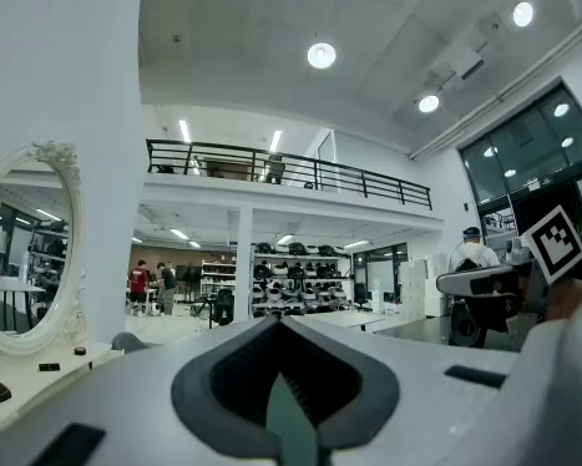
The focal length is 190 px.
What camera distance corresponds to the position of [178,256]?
5.613 metres

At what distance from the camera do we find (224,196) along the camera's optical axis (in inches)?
118.43

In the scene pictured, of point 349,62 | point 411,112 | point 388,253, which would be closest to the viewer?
point 349,62

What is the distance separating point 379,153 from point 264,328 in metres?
5.779

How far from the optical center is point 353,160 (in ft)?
14.563

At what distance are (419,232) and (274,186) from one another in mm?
4473

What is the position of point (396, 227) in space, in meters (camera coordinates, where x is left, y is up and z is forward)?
(-2.692, 0.125, 4.493)

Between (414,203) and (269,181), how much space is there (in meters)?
3.852

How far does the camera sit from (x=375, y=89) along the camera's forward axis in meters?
3.696

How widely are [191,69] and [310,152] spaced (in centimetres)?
395.4

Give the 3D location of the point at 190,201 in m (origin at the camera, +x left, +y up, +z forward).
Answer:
(1.668, 0.523, 2.825)

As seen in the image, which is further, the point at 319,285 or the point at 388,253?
the point at 388,253

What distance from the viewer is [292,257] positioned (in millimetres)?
3327

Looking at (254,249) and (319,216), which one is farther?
(319,216)

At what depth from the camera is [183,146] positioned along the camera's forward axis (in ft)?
10.537

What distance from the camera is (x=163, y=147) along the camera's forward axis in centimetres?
306.1

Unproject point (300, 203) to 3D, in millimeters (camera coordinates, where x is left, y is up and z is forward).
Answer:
(-188, 542, 3442)

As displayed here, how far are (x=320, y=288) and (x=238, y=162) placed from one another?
113.39 inches

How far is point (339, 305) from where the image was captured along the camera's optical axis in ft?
10.915

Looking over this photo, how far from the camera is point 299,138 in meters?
5.192

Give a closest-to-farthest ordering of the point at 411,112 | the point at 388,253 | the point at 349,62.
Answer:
1. the point at 349,62
2. the point at 411,112
3. the point at 388,253

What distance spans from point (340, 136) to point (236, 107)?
8.860ft
